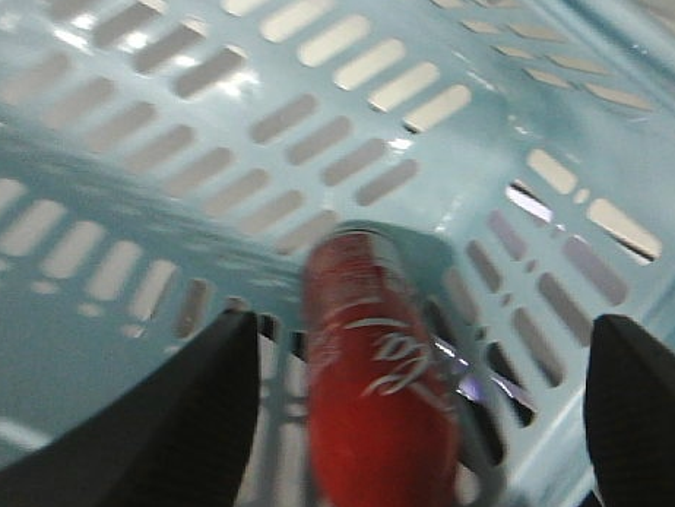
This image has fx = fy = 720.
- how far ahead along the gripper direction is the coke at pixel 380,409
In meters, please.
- 0.08 meters
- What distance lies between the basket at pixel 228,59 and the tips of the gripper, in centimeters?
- 25 centimeters
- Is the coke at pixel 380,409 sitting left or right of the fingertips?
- left
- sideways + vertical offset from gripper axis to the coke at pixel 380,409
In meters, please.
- left: 0.01 meters / down: 0.07 meters
